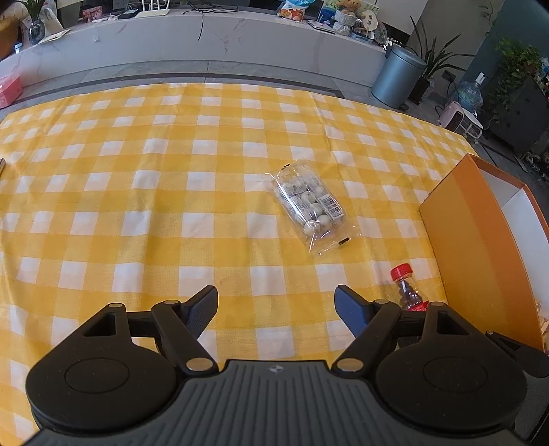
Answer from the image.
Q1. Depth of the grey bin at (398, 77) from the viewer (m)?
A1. Approximately 1.239 meters.

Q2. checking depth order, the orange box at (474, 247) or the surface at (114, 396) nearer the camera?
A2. The surface at (114, 396).

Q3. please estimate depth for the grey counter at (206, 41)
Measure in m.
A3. Approximately 1.121 meters.

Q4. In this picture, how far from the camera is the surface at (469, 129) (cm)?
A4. Approximately 152.9 centimeters.

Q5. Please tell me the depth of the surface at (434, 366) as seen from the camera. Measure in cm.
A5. Approximately 5.1 centimeters.

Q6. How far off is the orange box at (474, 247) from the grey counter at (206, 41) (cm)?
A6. Approximately 153.7 centimeters.

